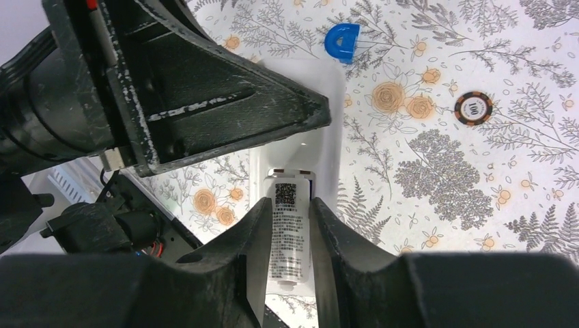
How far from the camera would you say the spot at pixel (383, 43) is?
0.371 metres
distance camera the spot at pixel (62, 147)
0.154 metres
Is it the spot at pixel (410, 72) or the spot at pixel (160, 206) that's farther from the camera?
the spot at pixel (160, 206)
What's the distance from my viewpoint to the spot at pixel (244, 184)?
0.434 metres
